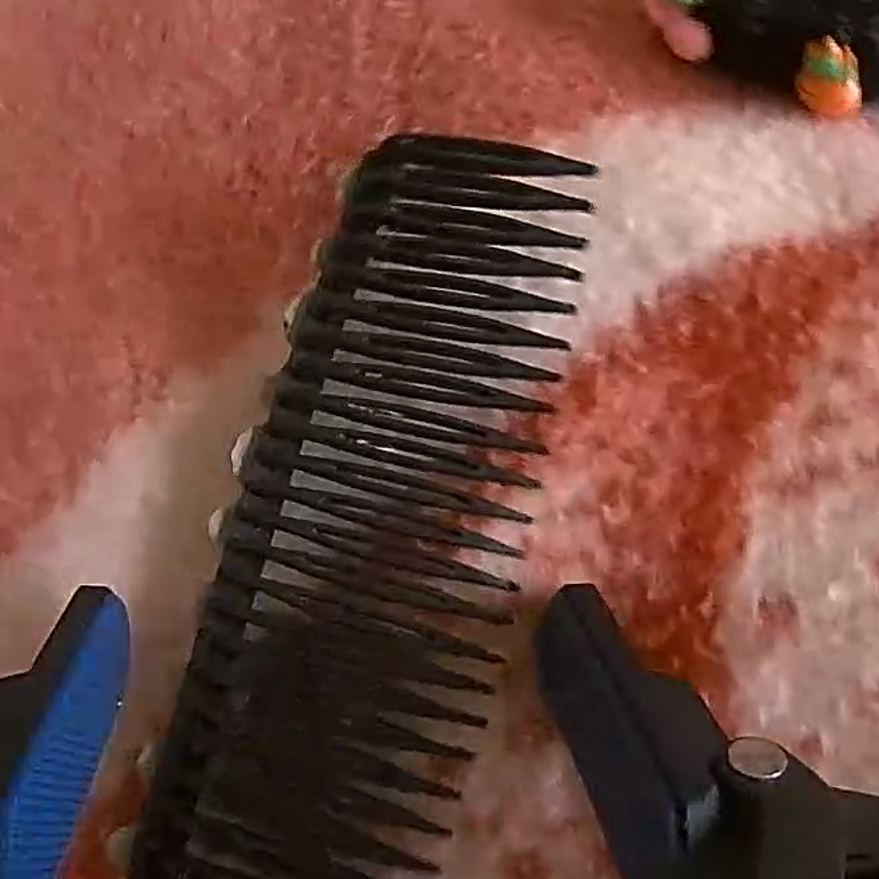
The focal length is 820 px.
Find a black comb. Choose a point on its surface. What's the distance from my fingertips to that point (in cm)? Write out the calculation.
Where the fingertips would meet: pixel (330, 617), depth ≈ 12.9 cm
Black comb: pixel (390, 543), depth ≈ 12.2 cm
Forward = object depth - fingertip depth = 12.2 - 12.9 = -0.7 cm
Right of the fingertips ≈ 0.9 cm
Down from the fingertips ≈ -1.4 cm
Total distance = sqrt(forward^2 + right^2 + down^2) = sqrt((-0.7)^2 + 0.9^2 + (-1.4)^2) = 1.8 cm
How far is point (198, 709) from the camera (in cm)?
11.4
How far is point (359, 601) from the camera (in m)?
0.12
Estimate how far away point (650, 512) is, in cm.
11.5
